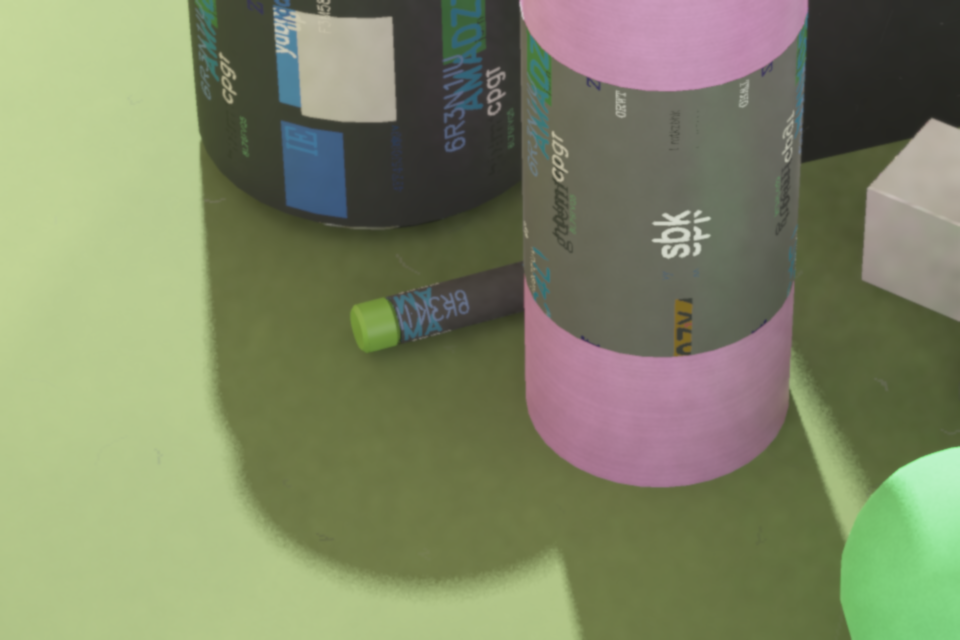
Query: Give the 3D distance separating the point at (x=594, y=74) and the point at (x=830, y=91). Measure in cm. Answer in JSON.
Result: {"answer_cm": 15.5}
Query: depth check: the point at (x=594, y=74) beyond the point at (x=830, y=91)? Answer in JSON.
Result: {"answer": false}
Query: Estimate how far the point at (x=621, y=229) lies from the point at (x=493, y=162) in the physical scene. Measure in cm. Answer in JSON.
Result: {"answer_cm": 11.1}
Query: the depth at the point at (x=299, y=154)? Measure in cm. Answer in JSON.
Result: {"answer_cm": 96.2}
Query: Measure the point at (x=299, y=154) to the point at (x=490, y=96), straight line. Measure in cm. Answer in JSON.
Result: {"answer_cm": 4.7}
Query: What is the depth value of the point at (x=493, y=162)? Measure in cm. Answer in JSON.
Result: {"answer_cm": 97.3}
